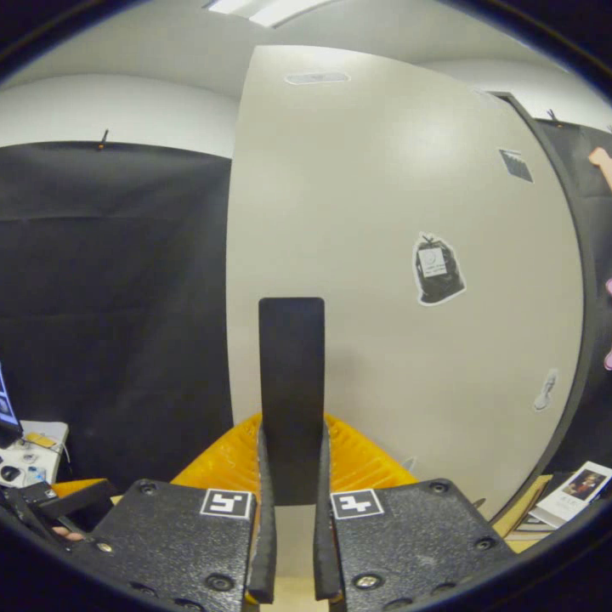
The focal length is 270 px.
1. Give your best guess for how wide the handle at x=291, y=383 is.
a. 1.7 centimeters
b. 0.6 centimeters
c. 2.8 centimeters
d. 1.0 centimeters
c.
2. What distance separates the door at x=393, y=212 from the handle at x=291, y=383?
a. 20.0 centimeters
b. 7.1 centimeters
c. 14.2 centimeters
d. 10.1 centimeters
c.
